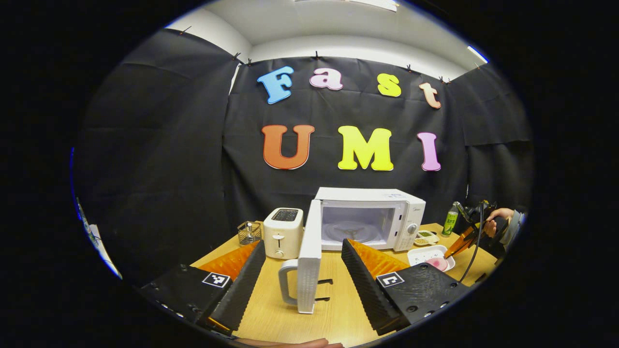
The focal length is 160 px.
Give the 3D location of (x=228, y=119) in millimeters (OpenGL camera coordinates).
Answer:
(-499, 411, -826)

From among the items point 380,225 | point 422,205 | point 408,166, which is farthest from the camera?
point 408,166

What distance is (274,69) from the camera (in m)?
0.82

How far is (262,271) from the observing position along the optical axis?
0.37 meters

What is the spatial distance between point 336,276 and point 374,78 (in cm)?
124.2

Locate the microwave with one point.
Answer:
(370, 217)

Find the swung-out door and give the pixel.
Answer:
[309,256]

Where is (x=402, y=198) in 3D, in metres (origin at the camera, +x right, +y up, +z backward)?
(0.334, -0.090, -0.464)

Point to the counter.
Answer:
(333,299)

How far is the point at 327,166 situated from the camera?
2.751 ft

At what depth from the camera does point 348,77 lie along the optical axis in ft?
2.65

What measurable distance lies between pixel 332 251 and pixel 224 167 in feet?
2.55

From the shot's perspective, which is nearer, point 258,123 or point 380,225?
point 380,225

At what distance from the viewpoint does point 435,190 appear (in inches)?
28.88

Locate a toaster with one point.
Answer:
(283, 232)

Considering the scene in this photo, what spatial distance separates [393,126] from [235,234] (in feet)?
4.18

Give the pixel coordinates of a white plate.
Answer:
[430,256]

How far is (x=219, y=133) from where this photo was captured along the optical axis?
2.561 ft

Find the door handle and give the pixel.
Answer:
[283,282]

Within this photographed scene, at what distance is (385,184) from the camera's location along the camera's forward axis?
801 millimetres

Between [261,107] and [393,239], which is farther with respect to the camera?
[261,107]

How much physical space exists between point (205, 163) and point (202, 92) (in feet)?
1.57

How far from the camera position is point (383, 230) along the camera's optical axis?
51.3cm
